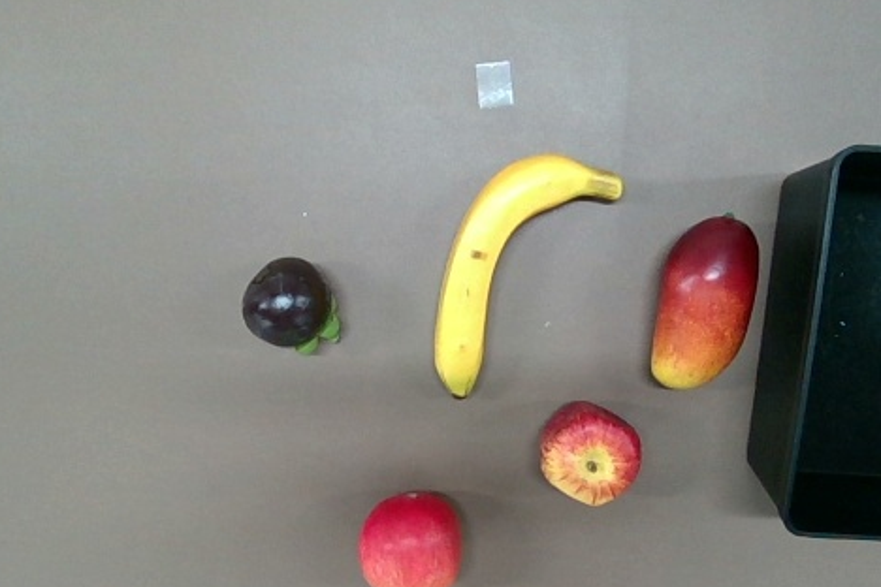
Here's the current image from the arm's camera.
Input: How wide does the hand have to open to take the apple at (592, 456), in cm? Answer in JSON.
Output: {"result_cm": 7.0}
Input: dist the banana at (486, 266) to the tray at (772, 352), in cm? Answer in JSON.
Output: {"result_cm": 20.7}
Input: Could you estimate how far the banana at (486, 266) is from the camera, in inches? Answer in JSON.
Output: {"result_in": 19.6}
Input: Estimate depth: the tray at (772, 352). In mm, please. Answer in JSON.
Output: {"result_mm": 505}
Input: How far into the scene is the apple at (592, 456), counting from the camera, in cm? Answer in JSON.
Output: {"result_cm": 49.1}
